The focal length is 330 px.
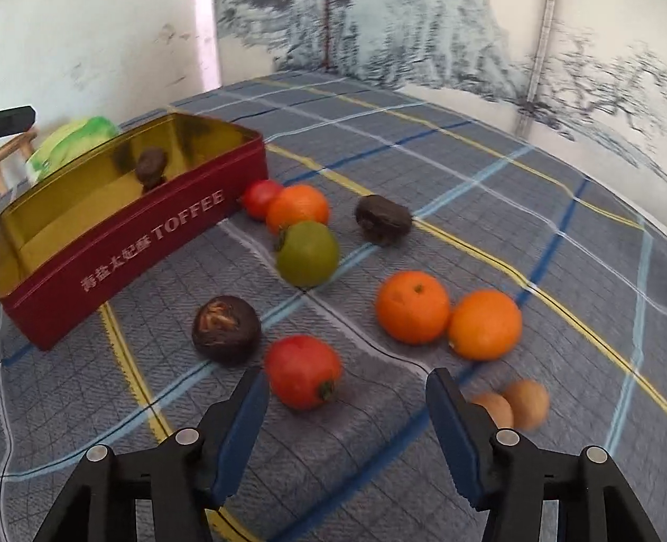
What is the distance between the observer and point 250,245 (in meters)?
0.218

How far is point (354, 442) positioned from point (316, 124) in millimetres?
376

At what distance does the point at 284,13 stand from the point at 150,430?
94.4 centimetres

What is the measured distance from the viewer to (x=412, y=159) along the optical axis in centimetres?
32.5

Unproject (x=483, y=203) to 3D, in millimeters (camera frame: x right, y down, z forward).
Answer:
(135, -62, 270)

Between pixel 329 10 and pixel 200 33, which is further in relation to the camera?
pixel 200 33

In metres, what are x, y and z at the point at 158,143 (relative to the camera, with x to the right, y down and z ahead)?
(-0.203, -0.150, 0.319)

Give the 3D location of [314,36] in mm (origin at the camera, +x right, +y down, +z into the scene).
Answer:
(-54, -598, 673)

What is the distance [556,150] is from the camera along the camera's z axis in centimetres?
49.3

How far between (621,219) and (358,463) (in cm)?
39.4

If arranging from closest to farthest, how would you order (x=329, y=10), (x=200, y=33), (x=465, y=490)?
(x=465, y=490)
(x=329, y=10)
(x=200, y=33)

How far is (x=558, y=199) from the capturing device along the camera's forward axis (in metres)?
0.292

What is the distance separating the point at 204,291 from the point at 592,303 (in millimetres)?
274

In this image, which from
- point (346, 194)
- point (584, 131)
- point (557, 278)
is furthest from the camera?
point (584, 131)

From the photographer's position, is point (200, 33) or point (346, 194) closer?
point (346, 194)

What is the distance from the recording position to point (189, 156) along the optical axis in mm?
329

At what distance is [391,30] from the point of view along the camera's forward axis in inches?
22.17

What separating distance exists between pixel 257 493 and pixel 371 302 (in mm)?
119

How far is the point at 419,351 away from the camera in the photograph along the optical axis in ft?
0.525

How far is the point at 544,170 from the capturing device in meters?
0.346

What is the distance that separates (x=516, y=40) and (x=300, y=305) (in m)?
0.629

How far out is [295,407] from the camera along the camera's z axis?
0.424 ft

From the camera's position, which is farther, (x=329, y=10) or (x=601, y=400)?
(x=329, y=10)
